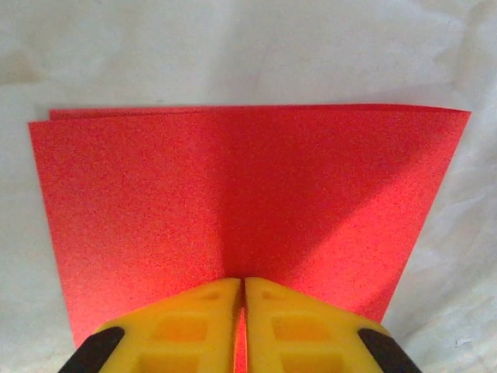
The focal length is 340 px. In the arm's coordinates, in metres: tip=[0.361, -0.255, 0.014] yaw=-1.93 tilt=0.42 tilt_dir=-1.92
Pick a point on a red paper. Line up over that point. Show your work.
Red paper: pixel (308, 197)
Going straight down, the gripper lands at: (240, 293)
Error right in the picture ≈ 0.017 m
Error up in the picture ≈ 0.028 m
Picture right, in the arm's axes = (cos(yaw), sin(yaw)) = (cos(-1.93), sin(-1.93)) = (-0.352, -0.936)
Picture up, in the arm's axes = (-sin(yaw), cos(yaw)) = (0.936, -0.352)
Move = error right * picture right + error up * picture up = 0.017 * (-0.352, -0.936) + 0.028 * (0.936, -0.352) = (0.020, -0.026) m
Target = tip + move = (0.361, -0.255) + (0.020, -0.026) = (0.381, -0.281) m
Length of the move = sqrt(0.020^2 + (-0.026)^2) = 0.033 m
Lined up before the move (within 0.02 m)? 0.033 >= 0.02, so no
